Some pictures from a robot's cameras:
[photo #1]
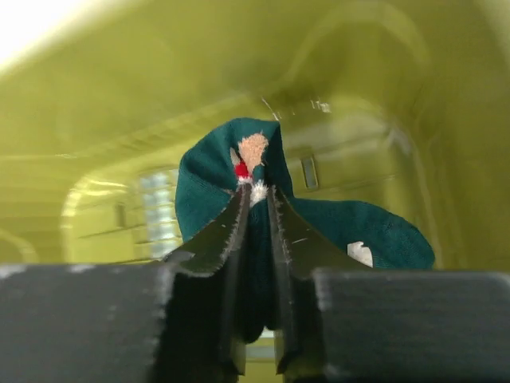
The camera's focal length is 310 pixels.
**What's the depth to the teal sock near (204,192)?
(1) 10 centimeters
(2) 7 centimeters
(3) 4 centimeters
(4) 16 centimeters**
4

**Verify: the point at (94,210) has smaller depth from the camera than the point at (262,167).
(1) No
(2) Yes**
1

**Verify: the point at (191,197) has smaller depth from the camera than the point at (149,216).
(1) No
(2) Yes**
2

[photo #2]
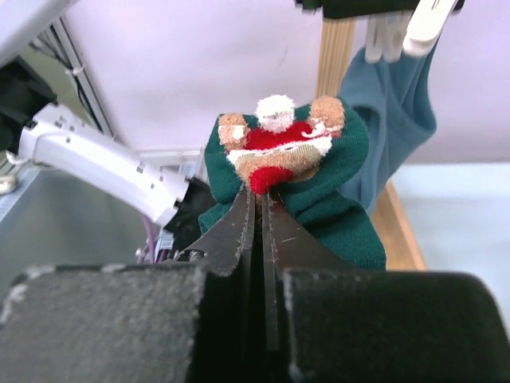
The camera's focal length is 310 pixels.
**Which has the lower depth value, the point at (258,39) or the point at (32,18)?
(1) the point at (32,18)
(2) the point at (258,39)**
1

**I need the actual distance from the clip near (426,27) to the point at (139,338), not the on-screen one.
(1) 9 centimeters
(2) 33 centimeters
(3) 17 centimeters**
3

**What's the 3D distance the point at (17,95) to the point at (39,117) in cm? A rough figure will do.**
3 centimeters

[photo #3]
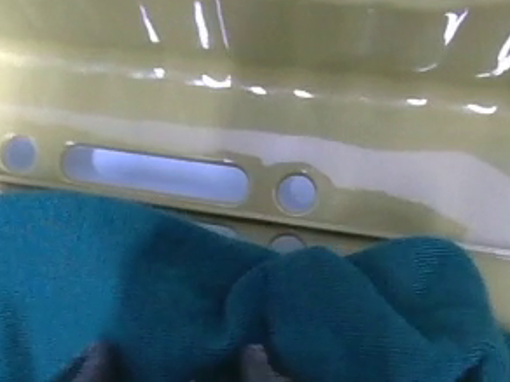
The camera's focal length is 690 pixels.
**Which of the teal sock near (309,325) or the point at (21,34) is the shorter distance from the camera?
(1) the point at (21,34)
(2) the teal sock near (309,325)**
2

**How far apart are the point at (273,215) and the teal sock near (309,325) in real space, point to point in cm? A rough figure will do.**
4 centimeters

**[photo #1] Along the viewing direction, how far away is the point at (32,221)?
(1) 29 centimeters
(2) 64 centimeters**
1

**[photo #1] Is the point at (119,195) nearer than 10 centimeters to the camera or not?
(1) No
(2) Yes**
1

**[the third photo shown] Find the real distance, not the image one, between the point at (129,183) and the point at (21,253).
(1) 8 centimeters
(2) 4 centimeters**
2

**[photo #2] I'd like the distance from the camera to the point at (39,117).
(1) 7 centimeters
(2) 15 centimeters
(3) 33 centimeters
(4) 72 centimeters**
3

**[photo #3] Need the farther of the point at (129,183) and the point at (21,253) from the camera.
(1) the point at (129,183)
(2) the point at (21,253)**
1

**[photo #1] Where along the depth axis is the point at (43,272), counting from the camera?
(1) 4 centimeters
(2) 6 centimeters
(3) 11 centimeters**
1

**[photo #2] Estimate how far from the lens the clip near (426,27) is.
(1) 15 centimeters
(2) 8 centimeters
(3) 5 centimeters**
1

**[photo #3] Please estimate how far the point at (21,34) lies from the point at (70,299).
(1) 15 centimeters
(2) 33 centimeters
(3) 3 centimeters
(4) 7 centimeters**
4

